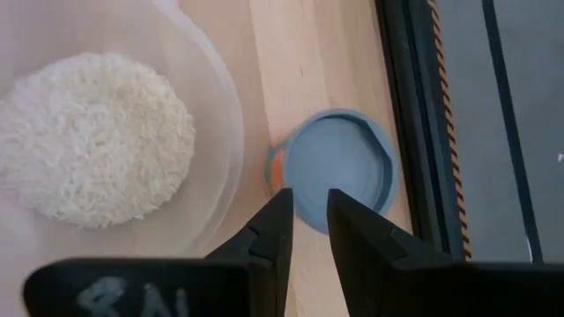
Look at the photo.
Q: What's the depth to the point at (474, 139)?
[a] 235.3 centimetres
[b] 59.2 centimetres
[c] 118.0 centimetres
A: c
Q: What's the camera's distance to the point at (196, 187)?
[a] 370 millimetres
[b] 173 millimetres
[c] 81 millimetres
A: b
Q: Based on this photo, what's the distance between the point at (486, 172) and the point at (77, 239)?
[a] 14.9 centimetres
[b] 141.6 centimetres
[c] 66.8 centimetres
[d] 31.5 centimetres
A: b
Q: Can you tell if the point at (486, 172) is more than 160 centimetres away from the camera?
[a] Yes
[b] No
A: b
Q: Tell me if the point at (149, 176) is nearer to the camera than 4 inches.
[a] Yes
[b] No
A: b
